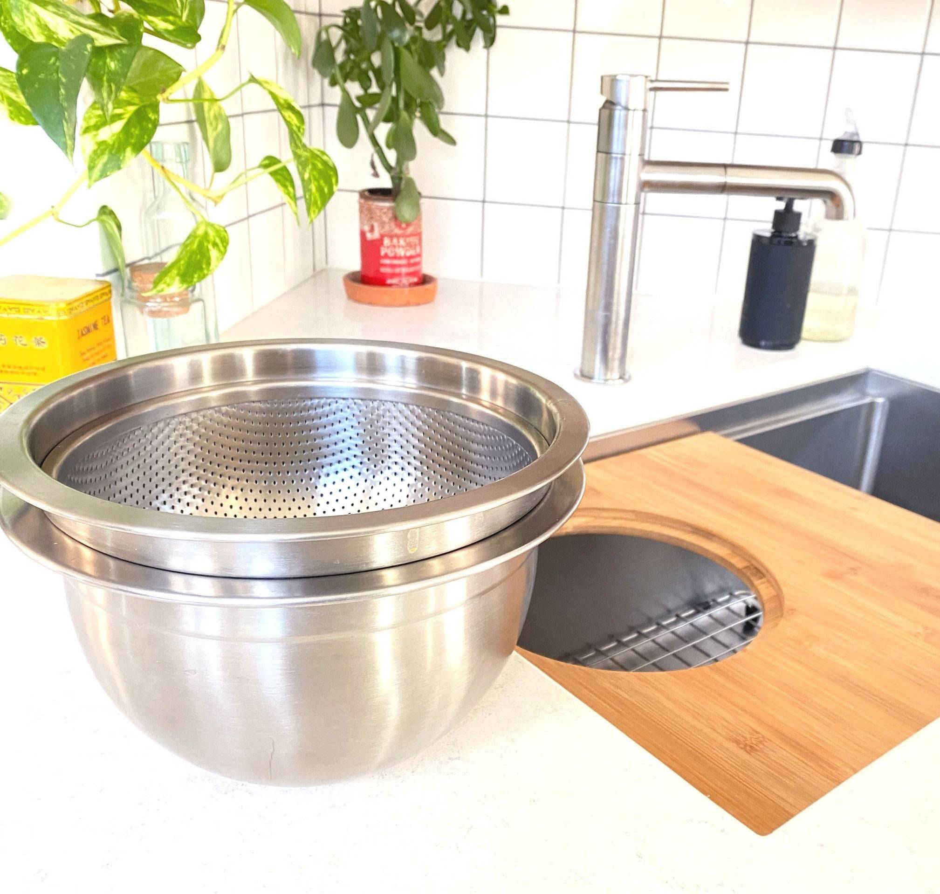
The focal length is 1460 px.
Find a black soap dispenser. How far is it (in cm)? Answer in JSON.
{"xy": [778, 283], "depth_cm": 156.2}
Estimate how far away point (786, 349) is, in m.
1.607
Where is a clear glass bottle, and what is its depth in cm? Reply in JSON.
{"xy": [837, 256], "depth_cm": 164.5}
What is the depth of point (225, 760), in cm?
91.3
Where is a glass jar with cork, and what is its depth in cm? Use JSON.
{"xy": [158, 249], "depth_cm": 140.1}
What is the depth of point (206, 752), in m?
0.912
